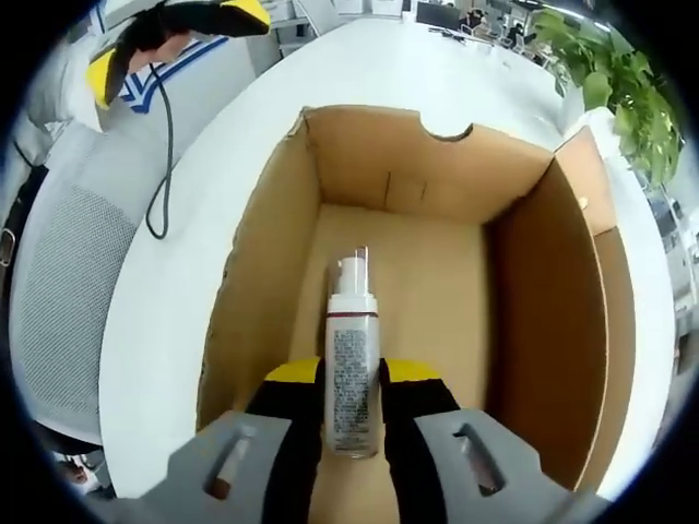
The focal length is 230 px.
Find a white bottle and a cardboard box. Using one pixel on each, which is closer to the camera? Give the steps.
White bottle: at (353, 354), depth ≈ 10.6 cm
Cardboard box: at (494, 270), depth ≈ 15.2 cm
Compare the depths: 10.6 < 15.2
Closer: white bottle
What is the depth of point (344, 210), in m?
0.174
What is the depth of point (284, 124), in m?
0.236
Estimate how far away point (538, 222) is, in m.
0.107
